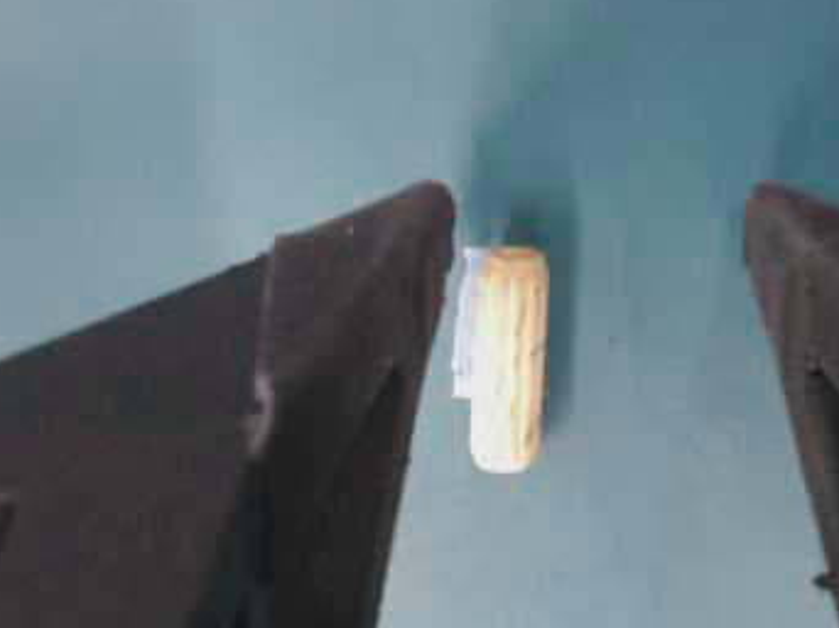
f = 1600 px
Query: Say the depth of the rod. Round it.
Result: Roughly 6 inches.
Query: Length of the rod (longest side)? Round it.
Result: Around 1 inch, longest side.
